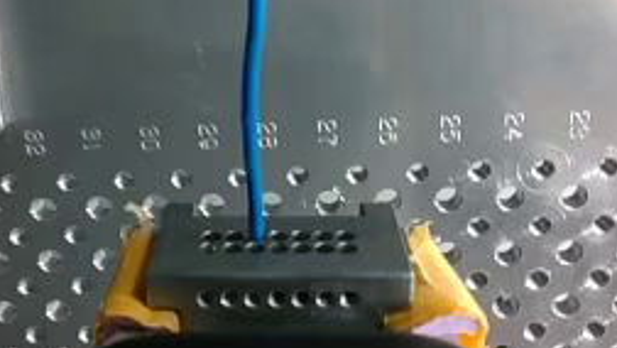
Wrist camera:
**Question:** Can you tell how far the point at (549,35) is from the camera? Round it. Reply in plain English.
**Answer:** The point at (549,35) lies at roughly 9 inches from the camera.

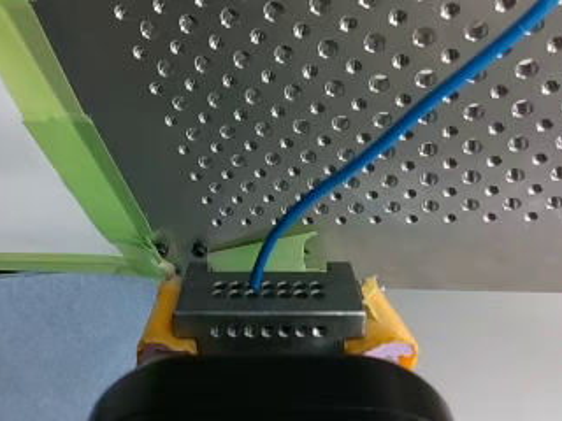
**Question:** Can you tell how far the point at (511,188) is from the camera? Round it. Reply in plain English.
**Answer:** The point at (511,188) lies at roughly 11 inches from the camera.

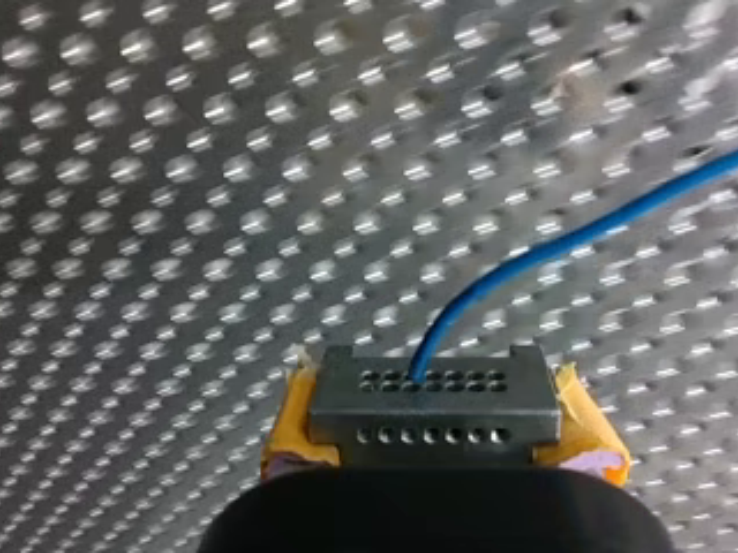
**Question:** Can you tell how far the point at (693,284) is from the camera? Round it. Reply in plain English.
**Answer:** The point at (693,284) lies at roughly 9 inches from the camera.

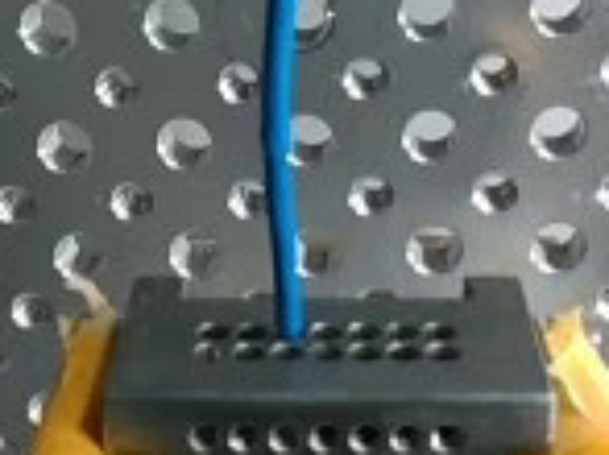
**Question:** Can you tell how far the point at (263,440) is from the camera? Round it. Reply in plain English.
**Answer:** The point at (263,440) lies at roughly 4 inches from the camera.

